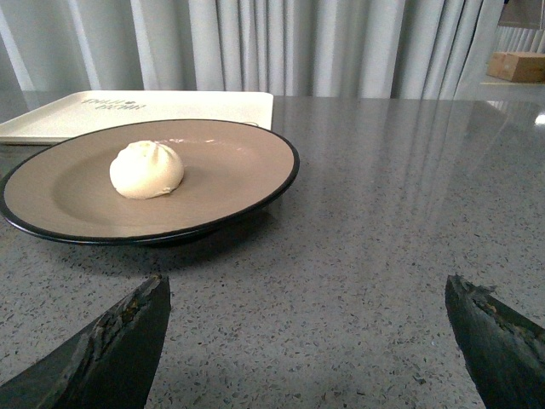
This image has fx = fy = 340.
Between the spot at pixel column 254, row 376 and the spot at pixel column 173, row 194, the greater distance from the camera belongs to the spot at pixel column 173, row 194.
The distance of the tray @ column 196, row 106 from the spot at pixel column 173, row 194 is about 0.340 m.
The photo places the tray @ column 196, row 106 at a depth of 0.583 m.
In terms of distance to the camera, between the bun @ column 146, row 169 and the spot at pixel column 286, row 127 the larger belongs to the spot at pixel column 286, row 127.
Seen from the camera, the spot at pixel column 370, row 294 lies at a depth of 0.209 m.
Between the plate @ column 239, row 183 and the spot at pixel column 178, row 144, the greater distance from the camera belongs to the spot at pixel column 178, row 144.
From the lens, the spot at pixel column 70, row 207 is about 0.251 m away.
